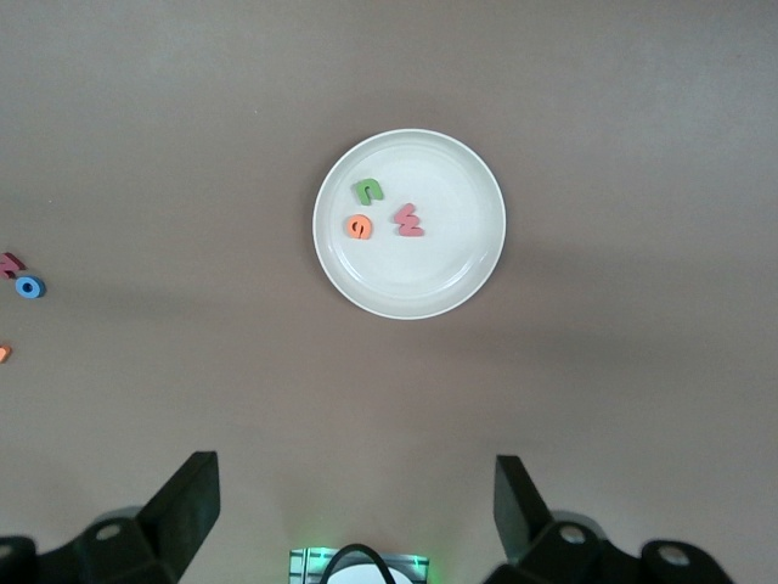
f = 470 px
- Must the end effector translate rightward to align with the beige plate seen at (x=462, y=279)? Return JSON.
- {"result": true}
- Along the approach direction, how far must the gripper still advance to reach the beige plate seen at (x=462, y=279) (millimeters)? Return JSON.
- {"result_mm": 355}
